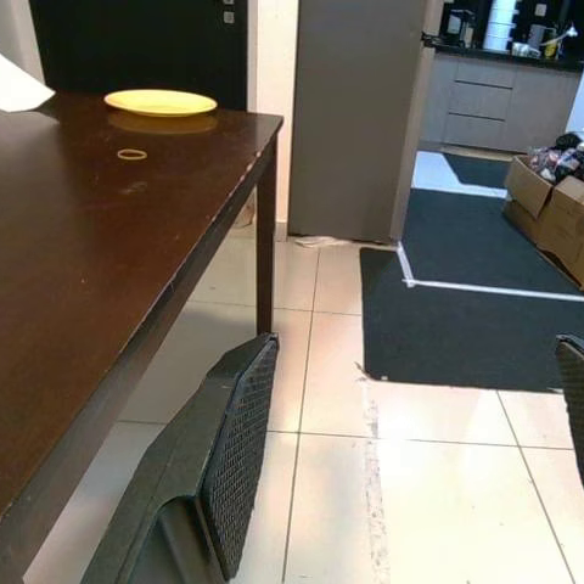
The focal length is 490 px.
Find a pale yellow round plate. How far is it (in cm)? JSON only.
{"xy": [149, 102], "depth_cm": 97.8}
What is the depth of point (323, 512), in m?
0.951
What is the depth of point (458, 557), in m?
0.905
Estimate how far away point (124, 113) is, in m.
0.925
